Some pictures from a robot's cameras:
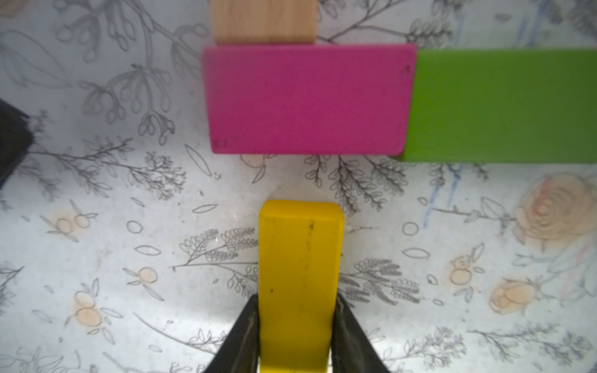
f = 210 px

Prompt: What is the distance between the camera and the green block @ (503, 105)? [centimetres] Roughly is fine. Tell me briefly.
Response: It's 6 cm away.

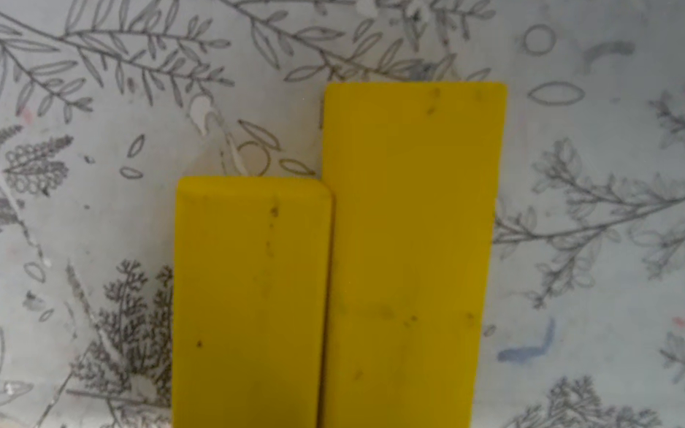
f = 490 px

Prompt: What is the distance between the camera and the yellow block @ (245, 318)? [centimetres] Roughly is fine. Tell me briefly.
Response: 10 cm.

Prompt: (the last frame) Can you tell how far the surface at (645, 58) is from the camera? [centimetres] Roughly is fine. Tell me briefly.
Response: Roughly 12 cm from the viewpoint.

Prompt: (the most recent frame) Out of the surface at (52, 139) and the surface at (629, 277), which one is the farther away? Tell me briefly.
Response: Looks like the surface at (629, 277).

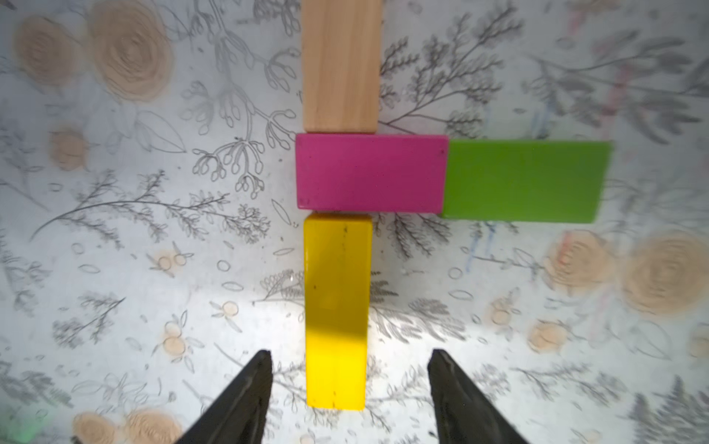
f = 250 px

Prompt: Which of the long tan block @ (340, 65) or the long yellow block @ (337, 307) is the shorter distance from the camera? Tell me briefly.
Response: That would be the long tan block.

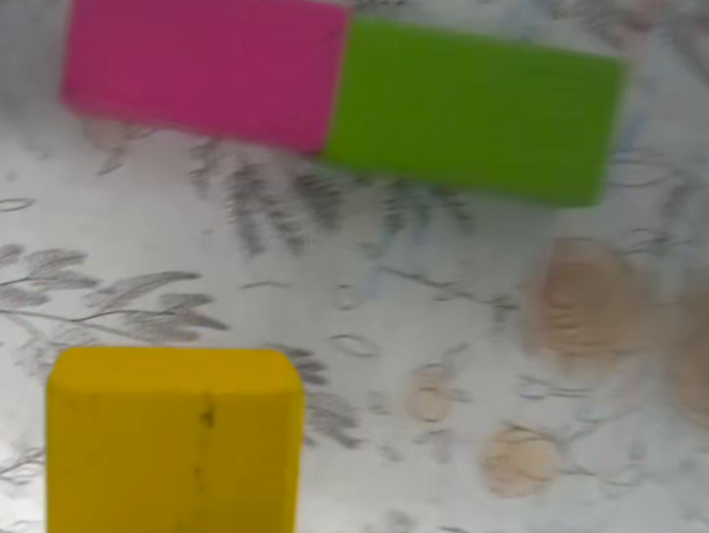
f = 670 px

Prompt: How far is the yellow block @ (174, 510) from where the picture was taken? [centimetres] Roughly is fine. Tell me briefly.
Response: The depth is 7 cm.

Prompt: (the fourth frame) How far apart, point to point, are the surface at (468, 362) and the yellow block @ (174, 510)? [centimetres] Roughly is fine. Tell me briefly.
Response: Approximately 11 cm.

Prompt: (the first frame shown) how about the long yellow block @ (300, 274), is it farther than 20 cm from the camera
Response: Nope.

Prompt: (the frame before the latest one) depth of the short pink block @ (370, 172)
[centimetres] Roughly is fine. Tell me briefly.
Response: Estimated at 10 cm.

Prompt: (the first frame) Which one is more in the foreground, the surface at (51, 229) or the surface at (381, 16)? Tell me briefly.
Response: It looks like the surface at (381, 16) is nearer.

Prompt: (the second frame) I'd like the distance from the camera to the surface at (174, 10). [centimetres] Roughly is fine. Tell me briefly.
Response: I'd say 9 cm.

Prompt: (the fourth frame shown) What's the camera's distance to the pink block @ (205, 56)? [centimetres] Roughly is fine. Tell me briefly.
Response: Roughly 14 cm from the viewpoint.

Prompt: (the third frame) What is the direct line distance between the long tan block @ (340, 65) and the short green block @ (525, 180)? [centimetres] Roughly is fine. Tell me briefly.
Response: They're about 8 cm apart.

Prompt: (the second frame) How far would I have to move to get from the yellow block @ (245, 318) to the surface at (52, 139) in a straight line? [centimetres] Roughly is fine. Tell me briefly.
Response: Around 5 cm, point to point.

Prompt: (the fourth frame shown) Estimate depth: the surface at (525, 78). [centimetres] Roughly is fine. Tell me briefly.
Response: Around 16 cm.

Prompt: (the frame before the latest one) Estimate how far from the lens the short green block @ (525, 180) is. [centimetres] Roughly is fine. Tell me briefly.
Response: Somewhere near 10 cm.

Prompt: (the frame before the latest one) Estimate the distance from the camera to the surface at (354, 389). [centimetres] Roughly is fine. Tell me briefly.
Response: Close to 12 cm.

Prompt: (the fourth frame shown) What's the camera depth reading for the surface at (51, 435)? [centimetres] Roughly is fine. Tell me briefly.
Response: About 7 cm.

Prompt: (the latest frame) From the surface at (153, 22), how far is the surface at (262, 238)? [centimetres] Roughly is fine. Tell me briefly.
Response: That's roughly 5 cm.

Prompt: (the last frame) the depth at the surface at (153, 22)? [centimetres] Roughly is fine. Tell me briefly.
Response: That's 14 cm.

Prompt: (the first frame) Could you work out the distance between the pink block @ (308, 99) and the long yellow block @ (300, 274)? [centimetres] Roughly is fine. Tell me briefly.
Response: 6 cm

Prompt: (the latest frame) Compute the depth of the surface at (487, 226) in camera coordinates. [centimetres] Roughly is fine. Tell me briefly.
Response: It's roughly 18 cm from the lens.

